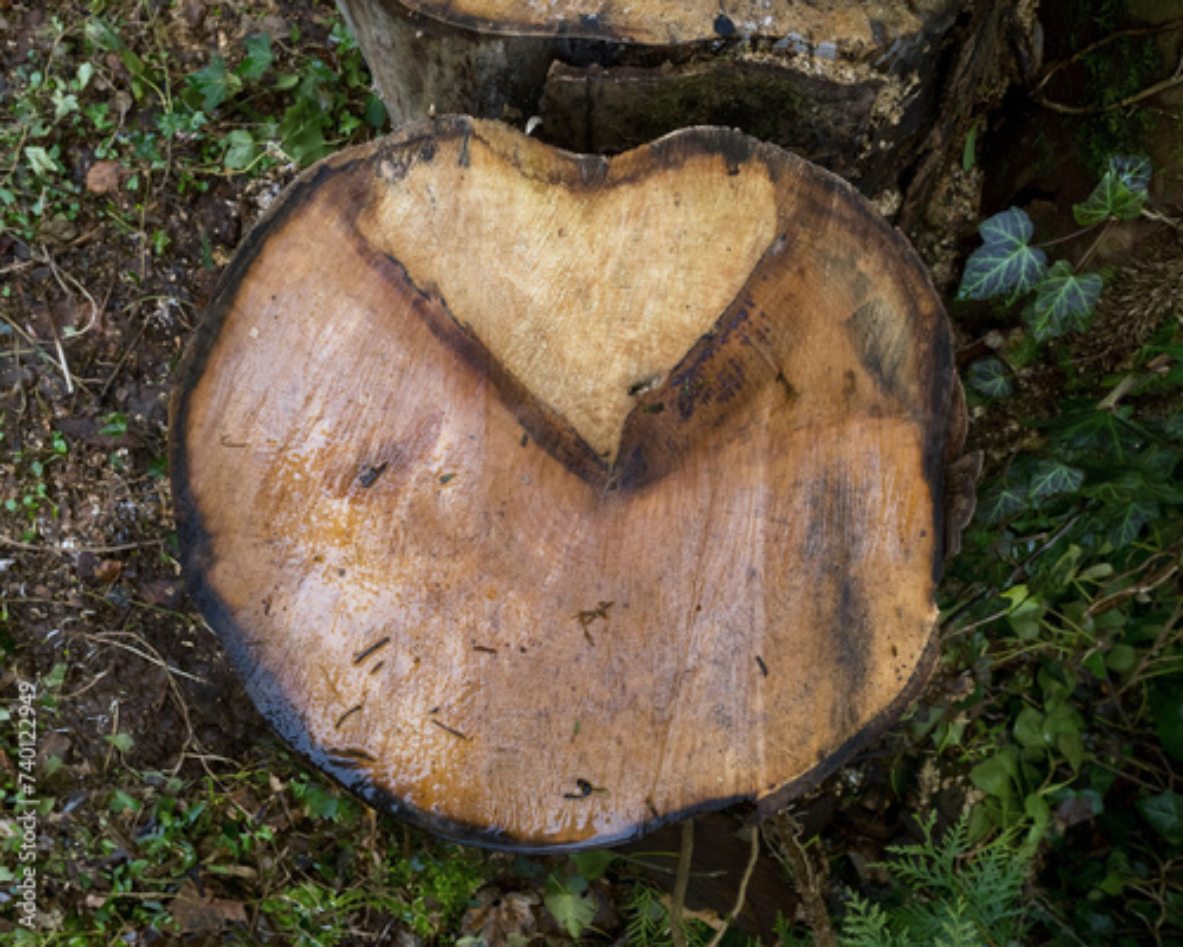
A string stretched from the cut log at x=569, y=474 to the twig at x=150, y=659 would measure 43.3 cm.
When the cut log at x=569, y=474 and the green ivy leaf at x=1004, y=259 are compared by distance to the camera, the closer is the cut log.
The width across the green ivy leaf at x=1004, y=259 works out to 5.4 cm.
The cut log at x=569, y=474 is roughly 35.6 cm across.
